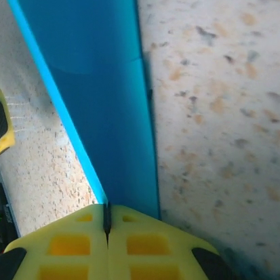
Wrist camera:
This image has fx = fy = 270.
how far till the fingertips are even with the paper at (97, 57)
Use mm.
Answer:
21 millimetres.
